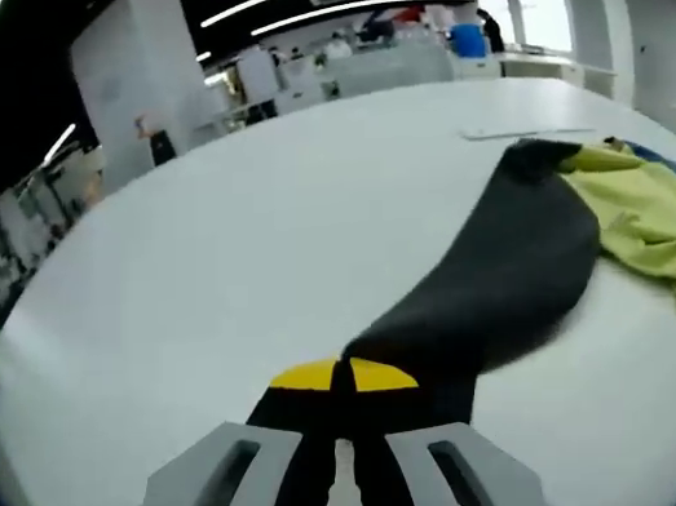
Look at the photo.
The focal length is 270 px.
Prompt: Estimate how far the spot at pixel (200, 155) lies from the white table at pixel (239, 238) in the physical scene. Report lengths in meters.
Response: 0.669 m

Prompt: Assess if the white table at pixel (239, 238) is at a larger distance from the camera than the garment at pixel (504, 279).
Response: Yes

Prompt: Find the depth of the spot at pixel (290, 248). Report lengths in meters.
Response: 0.257 m

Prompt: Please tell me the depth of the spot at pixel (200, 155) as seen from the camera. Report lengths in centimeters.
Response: 78.7 cm

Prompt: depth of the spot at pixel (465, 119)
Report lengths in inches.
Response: 16.6 in

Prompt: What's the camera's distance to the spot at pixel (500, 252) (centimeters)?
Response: 16.0 cm

